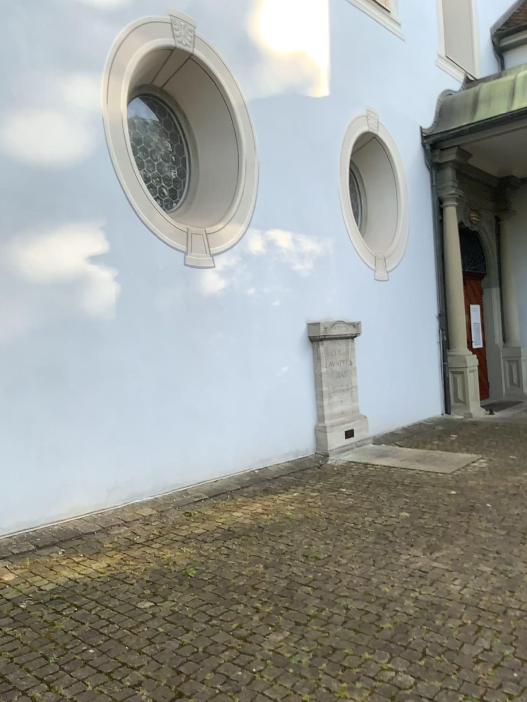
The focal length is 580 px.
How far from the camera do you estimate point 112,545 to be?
3873mm

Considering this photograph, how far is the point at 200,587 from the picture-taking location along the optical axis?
318 cm

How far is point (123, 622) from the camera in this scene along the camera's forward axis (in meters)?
2.81

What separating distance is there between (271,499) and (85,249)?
257 centimetres

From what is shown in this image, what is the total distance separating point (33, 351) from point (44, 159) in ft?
4.82

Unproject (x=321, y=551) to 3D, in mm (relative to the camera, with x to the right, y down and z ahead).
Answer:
(368, 1299, 3646)

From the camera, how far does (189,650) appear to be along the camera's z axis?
8.26 ft

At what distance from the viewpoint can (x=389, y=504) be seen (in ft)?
15.1

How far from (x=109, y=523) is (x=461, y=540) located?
97.8 inches

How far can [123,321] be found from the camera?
5.00m

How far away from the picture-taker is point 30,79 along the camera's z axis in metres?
4.38

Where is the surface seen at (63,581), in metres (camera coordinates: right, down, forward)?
(-1.13, 1.35, 3.32)

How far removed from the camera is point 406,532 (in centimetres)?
393

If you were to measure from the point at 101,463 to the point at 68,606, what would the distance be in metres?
1.79

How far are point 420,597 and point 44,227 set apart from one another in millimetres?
3595

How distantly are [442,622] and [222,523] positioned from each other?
6.41 feet

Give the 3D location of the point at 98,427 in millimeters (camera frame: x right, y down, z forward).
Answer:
(-1328, 687, 4742)

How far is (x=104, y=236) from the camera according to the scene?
16.0ft
